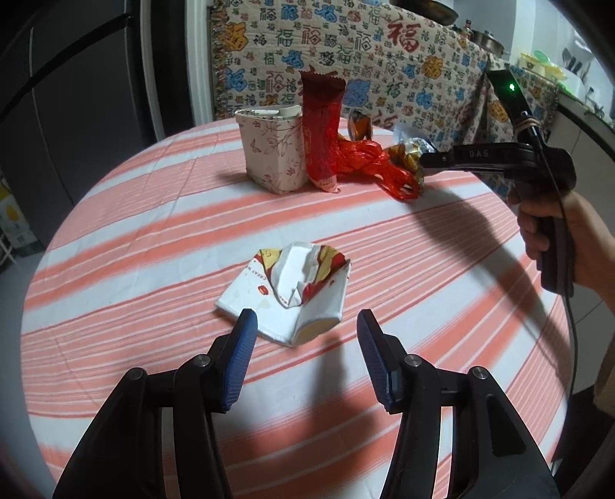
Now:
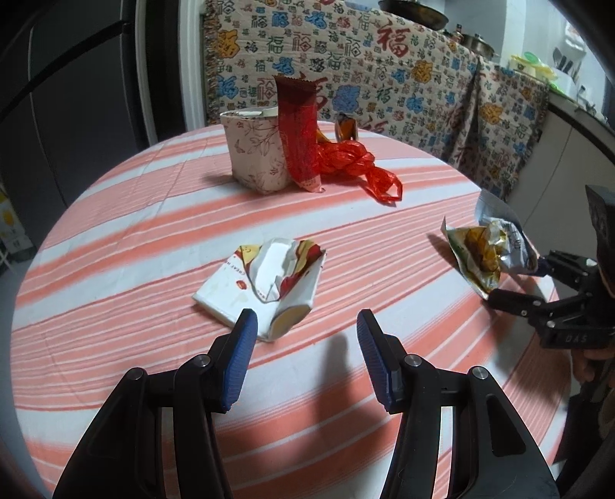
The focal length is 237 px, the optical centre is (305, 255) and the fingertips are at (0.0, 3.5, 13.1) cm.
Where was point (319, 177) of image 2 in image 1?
[335, 176]
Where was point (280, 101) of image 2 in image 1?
[306, 97]
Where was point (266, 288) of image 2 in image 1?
[288, 294]
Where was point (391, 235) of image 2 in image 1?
[408, 238]
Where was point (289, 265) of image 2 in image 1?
[310, 270]
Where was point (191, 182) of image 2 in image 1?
[203, 181]
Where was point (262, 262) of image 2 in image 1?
[283, 267]
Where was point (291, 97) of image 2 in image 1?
[317, 94]
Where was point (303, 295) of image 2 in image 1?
[331, 306]
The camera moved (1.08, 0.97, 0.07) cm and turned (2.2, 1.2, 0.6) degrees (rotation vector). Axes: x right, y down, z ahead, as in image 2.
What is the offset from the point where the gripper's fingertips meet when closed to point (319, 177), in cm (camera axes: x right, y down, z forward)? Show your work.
Same point in image 1: (335, 176)
Lens distortion: too large to triangulate
Depth by eye ≈ 22.8 cm
Right of the camera ≈ 1.3 cm
Down from the camera ≈ -7.8 cm
From the fingertips = (right, down, depth) - fingertips = (1.3, -7.8, 22.8) - (0.0, 3.5, 13.1) = (1.3, -11.3, 9.7) cm
Is that point where the fingertips would close? no
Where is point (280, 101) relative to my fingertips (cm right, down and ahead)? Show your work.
Same point in image 1: (306, 97)
Lens distortion: too large to triangulate
Depth by eye ≈ 16.2 cm
Right of the camera ≈ -2.0 cm
Down from the camera ≈ -12.5 cm
From the fingertips = (right, down, depth) - fingertips = (-2.0, -12.5, 16.2) - (0.0, 3.5, 13.1) = (-2.0, -16.0, 3.1) cm
Is that point where the fingertips would close? no
